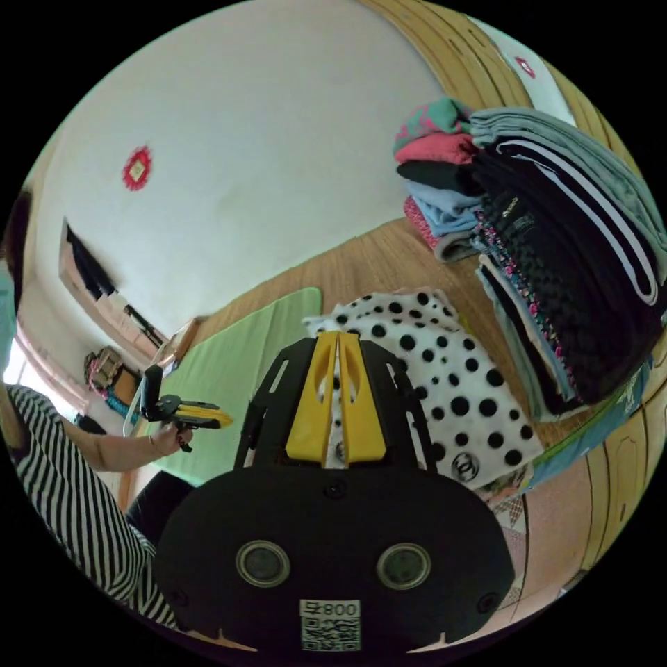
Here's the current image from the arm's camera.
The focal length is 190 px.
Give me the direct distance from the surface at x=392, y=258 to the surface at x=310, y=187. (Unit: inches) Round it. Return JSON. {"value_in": 19}
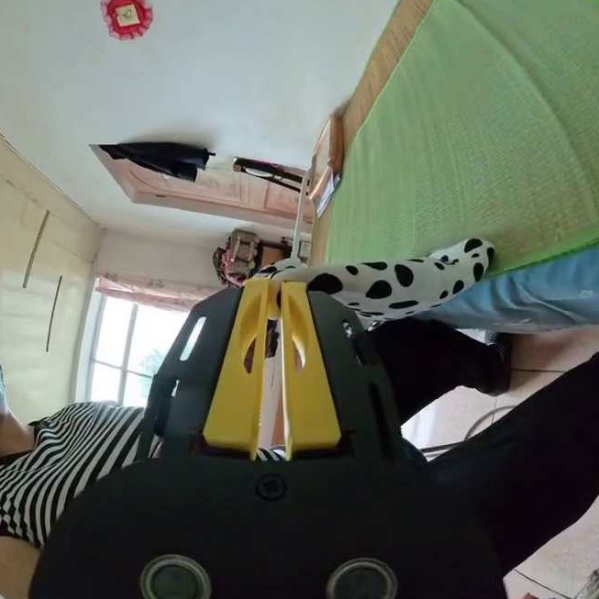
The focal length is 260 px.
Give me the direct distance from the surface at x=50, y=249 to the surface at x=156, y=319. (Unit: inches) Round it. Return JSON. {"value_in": 74}
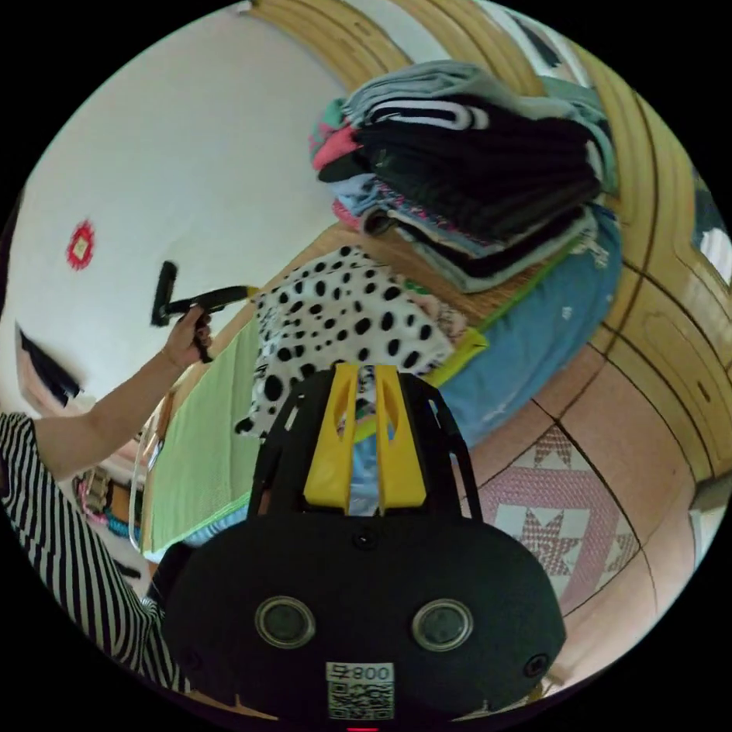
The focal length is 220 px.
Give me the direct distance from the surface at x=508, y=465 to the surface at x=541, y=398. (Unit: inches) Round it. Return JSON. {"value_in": 11}
